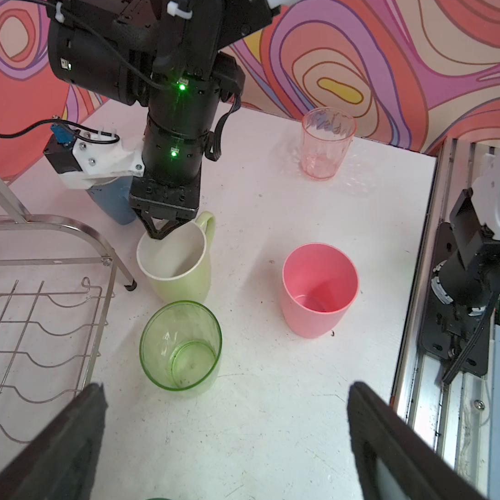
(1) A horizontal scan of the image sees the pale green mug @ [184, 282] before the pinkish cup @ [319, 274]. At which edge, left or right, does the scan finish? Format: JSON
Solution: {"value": "right"}
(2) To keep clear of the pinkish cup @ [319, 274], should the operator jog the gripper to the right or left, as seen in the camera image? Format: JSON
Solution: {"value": "left"}
